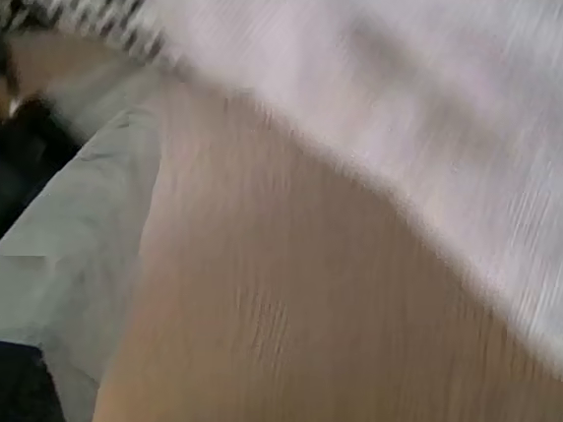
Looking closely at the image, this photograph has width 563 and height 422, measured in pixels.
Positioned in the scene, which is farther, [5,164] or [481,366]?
[481,366]

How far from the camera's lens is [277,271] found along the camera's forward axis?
1.796 feet

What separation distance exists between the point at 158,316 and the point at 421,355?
31.0cm

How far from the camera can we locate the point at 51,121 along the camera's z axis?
13.28 inches

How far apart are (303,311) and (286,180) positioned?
11.5 cm

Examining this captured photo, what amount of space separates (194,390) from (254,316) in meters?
0.15

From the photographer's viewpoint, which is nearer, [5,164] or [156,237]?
[5,164]

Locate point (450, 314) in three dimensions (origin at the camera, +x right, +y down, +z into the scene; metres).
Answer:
(0.121, 0.073, 0.448)

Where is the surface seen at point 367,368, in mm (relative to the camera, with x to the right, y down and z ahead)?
(71, 127, 515)

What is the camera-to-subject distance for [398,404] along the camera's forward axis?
507 mm

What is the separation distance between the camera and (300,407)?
0.58 meters

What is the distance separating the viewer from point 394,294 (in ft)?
1.56

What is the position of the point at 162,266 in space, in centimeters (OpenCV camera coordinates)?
(-11.7, 5.5, 64.8)

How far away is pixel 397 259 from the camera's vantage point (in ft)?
1.51

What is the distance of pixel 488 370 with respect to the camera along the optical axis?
442mm

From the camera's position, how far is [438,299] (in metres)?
0.45

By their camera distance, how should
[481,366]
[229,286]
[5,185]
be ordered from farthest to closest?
1. [229,286]
2. [481,366]
3. [5,185]

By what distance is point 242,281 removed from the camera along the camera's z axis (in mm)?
579

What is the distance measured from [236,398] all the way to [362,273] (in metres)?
0.23

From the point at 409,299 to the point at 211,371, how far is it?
0.27 metres

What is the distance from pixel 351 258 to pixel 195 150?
0.576 feet

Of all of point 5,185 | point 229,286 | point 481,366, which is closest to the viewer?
point 5,185

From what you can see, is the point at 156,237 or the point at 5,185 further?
the point at 156,237
